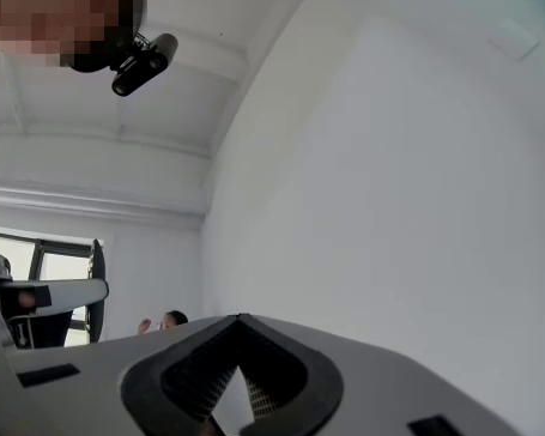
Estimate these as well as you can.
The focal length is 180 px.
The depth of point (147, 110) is 1717 millimetres.
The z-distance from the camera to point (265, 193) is 839 millimetres.
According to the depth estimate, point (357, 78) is 458 millimetres from the camera.
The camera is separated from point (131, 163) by 1708 millimetres.
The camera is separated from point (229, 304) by 1030 millimetres.
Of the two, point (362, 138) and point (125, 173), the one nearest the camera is point (362, 138).
